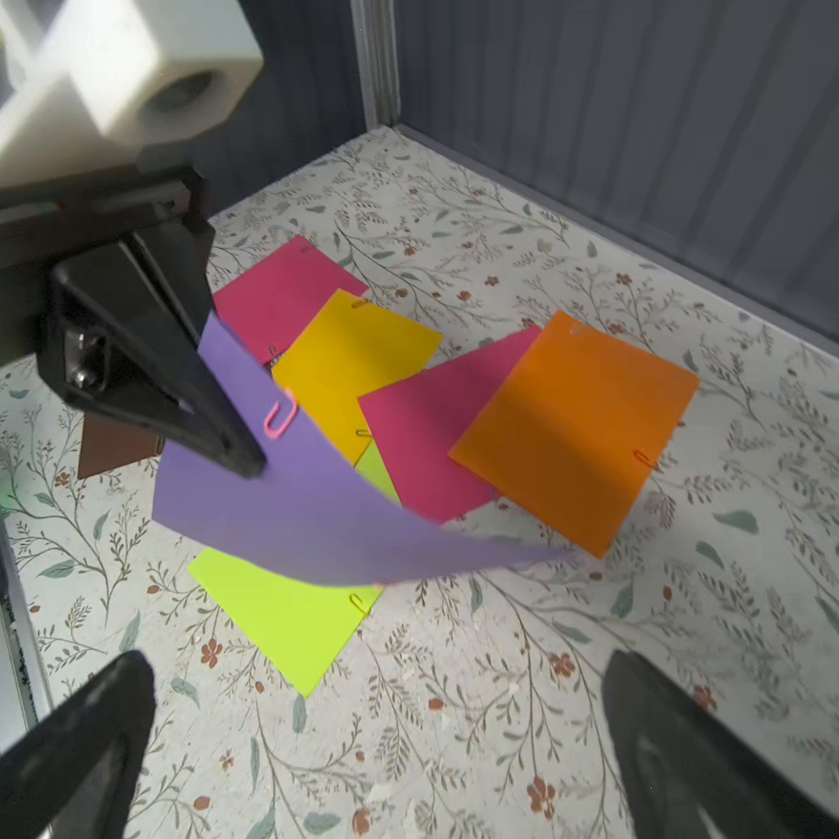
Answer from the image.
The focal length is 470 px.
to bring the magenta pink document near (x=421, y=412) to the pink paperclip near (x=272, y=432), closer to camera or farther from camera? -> closer
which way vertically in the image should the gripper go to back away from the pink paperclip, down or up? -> down
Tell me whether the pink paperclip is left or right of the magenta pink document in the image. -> left
